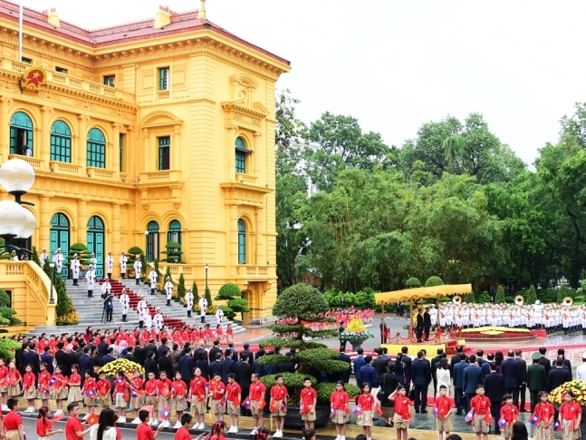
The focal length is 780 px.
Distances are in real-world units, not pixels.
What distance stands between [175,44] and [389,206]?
57.8ft

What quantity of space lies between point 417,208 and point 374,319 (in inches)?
439

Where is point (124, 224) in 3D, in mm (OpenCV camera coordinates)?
(-9263, 261, 44923)

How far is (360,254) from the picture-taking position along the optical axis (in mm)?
50400

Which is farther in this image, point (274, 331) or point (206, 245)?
point (206, 245)

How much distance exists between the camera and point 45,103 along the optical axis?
4006 cm

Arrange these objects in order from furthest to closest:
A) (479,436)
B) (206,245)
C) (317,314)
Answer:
1. (206,245)
2. (317,314)
3. (479,436)

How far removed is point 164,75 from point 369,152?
3423 centimetres

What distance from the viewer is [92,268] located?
3807 centimetres

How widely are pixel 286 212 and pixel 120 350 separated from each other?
34.3 metres

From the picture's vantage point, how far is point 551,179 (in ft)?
175

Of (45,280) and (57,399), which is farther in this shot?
(45,280)

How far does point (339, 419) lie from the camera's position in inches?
603

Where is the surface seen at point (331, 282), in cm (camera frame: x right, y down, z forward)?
(266, 423, 5311)

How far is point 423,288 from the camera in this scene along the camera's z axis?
137 feet

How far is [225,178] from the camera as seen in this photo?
1734 inches

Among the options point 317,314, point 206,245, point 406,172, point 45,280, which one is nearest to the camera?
point 317,314

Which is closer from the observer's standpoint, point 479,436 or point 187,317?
point 479,436

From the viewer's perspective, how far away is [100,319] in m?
34.9

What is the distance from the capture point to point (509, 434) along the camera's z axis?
1346 cm

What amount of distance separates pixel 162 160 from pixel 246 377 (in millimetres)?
28182

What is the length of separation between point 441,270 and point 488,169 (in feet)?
74.0

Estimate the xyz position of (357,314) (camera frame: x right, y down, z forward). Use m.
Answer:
(3.24, 4.73, 39.29)
